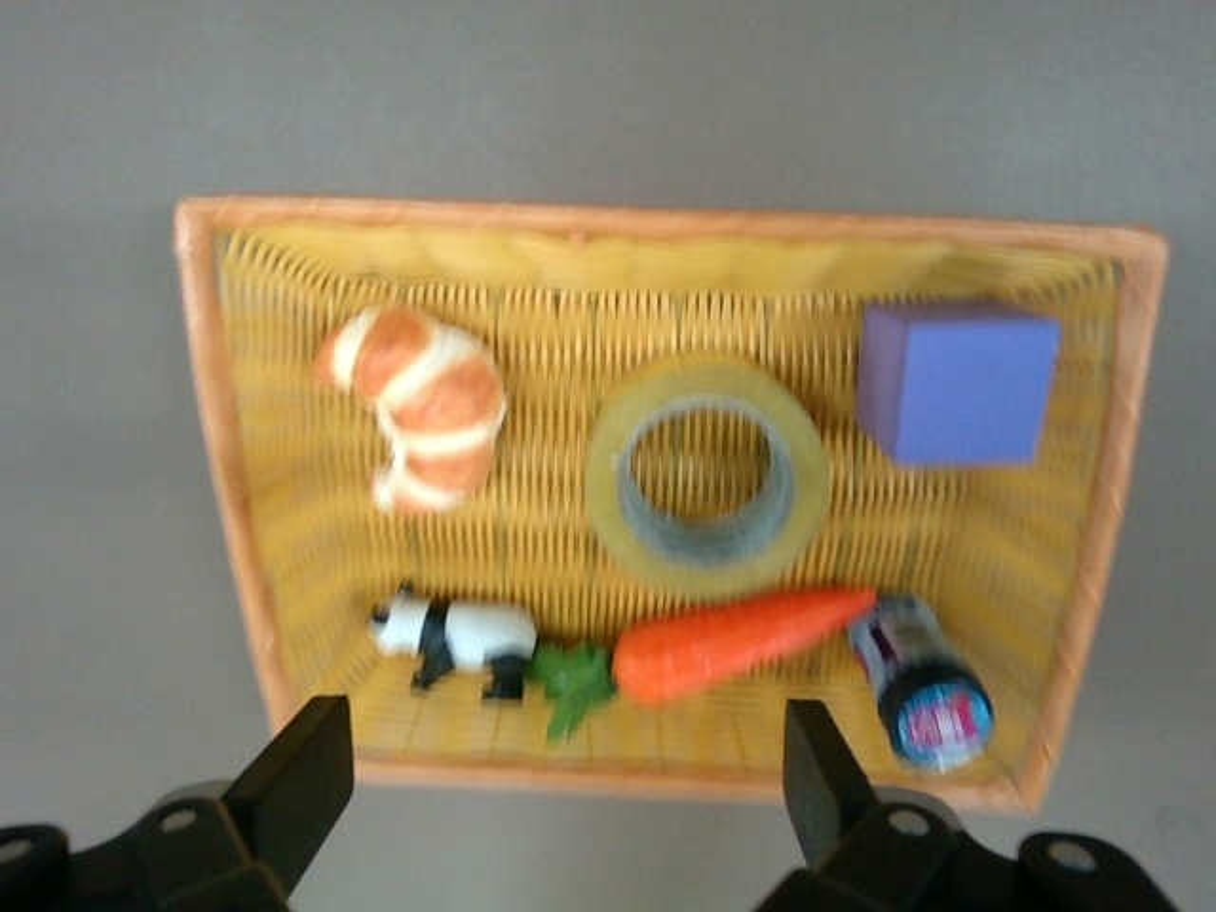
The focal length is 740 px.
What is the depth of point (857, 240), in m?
0.290
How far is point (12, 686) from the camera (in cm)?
44.3
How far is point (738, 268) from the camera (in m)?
0.324
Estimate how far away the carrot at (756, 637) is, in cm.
38.9
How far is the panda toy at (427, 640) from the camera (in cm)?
39.5
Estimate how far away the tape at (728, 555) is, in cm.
35.9
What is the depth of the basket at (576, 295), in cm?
32.6
